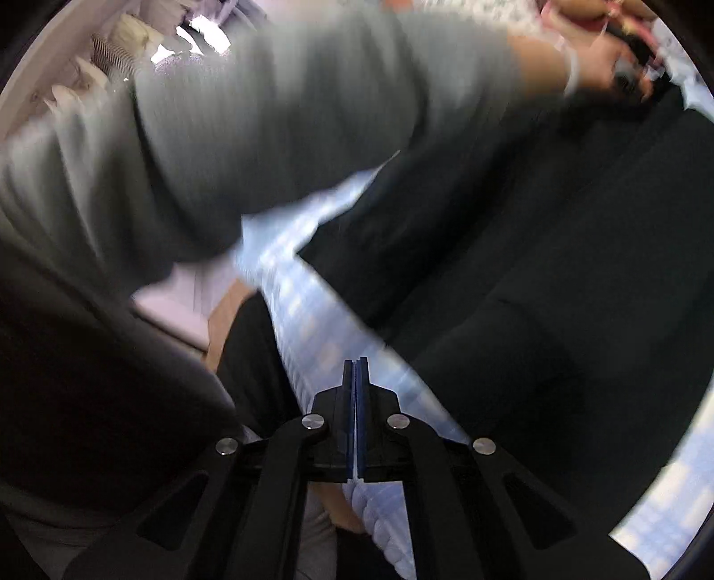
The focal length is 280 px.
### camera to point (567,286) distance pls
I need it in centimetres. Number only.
15.3

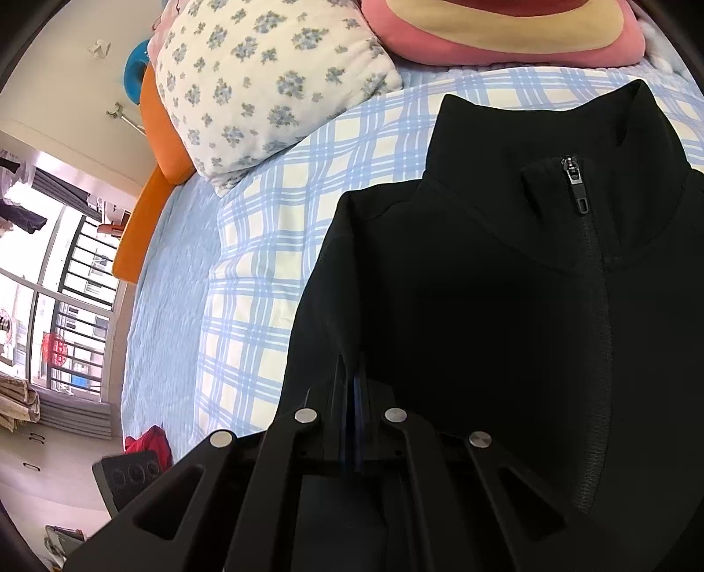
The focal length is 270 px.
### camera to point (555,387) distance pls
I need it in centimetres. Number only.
9.6

